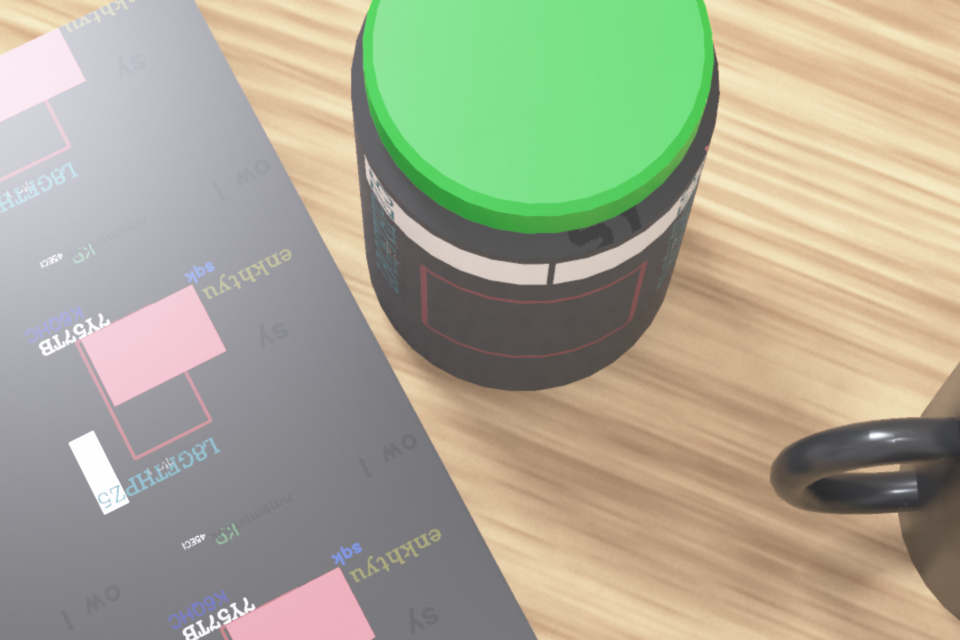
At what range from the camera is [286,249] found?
0.641 m

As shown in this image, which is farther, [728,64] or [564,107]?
[728,64]

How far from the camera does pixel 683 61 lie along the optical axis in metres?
0.524

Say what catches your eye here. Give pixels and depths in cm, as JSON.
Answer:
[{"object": "jar", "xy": [529, 175], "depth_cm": 51.7}]

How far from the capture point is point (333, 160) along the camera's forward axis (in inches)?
25.97

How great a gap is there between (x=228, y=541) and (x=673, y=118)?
0.168 meters

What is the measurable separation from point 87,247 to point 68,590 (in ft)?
0.277

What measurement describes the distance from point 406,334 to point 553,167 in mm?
125

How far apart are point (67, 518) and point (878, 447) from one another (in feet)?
0.635

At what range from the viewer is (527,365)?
0.615m

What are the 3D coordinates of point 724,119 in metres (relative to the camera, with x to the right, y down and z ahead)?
(0.062, -0.051, 0.664)

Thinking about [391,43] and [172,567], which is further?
[172,567]

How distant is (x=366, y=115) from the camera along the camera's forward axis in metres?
0.539

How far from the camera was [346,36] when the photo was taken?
66.9 centimetres

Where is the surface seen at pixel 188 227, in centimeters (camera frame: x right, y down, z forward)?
(-7.1, -2.3, 64.3)

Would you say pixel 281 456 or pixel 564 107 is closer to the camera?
pixel 564 107

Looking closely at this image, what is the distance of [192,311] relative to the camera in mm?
637

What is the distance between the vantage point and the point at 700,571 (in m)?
0.632
